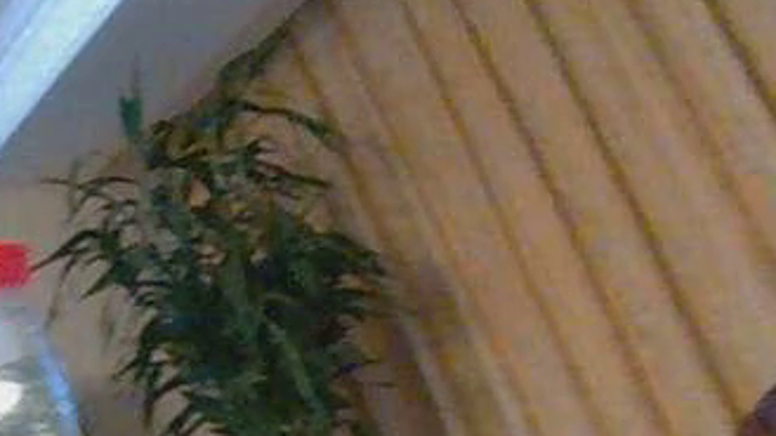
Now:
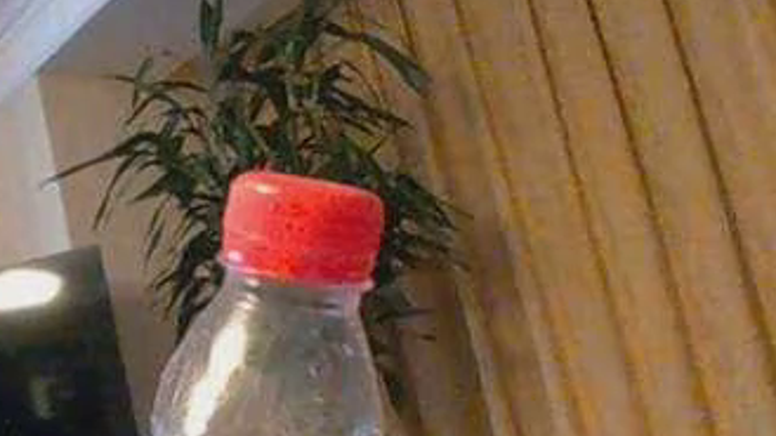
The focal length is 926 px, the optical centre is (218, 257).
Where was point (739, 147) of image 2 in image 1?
[638, 161]
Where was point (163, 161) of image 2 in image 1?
[107, 255]
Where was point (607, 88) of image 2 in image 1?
[510, 124]
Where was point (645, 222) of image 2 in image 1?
[567, 243]
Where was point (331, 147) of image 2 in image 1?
[265, 217]
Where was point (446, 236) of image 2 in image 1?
[387, 285]
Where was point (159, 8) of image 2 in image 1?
[79, 109]
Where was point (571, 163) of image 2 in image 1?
[491, 198]
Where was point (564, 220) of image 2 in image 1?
[494, 252]
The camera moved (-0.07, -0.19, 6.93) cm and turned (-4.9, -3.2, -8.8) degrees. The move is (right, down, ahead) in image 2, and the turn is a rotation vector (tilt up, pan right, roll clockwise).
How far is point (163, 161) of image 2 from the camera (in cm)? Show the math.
Match in image 1: (107, 255)
Lens distortion: small
Without the rotation = (107, 255) rotated by (4.9, 3.2, 8.8) degrees = (166, 163)
Shift in x = 166 − 163 = 3 px, too small to triangulate
Estimated depth ≈ 225.9 cm
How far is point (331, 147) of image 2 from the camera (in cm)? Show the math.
Match in image 1: (265, 217)
Lens distortion: small
Without the rotation = (265, 217) rotated by (4.9, 3.2, 8.8) degrees = (329, 149)
Shift in x = 329 − 331 = -2 px, too small to triangulate
Estimated depth ≈ 220.1 cm
